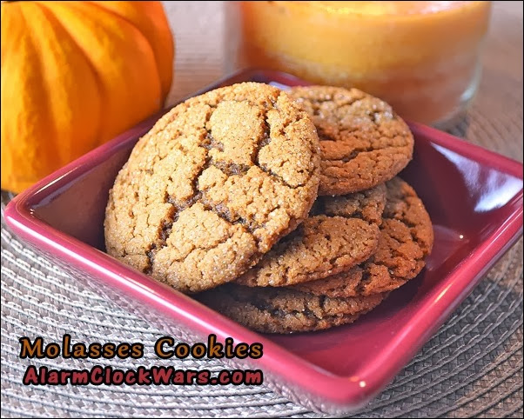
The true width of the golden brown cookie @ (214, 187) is seven centimetres.
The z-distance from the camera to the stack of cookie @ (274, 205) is twenty-nine centimetres.
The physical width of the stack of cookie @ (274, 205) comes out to ten centimetres.
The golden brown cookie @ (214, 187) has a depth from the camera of thirty-one centimetres.
